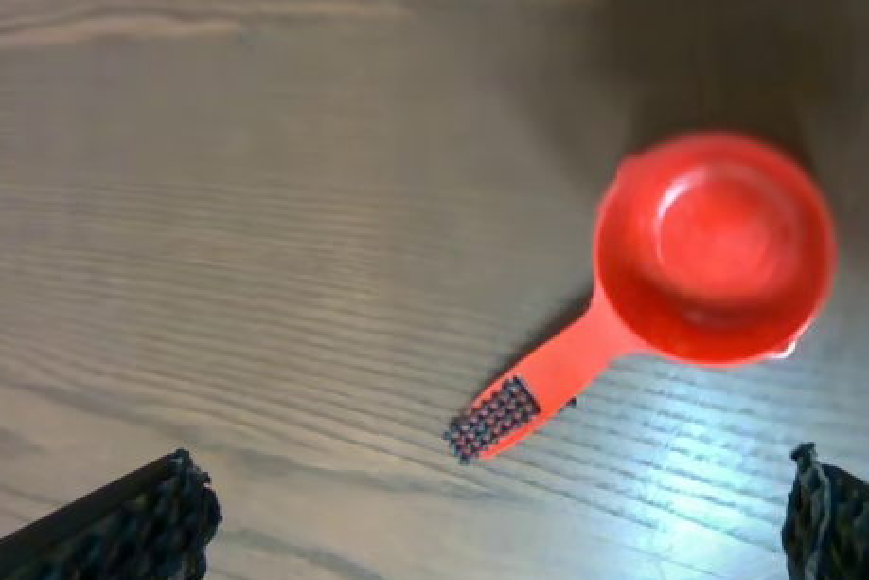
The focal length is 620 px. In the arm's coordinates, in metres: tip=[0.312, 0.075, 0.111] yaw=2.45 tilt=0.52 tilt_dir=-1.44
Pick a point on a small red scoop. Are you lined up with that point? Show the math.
Small red scoop: at (712, 253)
Where the gripper would land: (625, 362)
Offset right in the picture ≈ 0.022 m
Offset up in the picture ≈ 0.033 m
Picture right, in the arm's axes = (cos(yaw), sin(yaw)) = (cos(2.45), sin(2.45)) = (-0.770, 0.638)
Picture up, in the arm's axes = (-sin(yaw), cos(yaw)) = (-0.638, -0.770)
Move = offset right × picture right + offset up × picture up = 0.022 × (-0.770, 0.638) + 0.033 × (-0.638, -0.770) = (-0.038, -0.011) m
New position = tip + move = (0.312, 0.075) + (-0.038, -0.011) = (0.274, 0.064) m
Length of the move = √((-0.038)² + (-0.011)²) = 0.040 m
Lined up (within 0.02 m)? 0.040 ≥ 0.02, so no
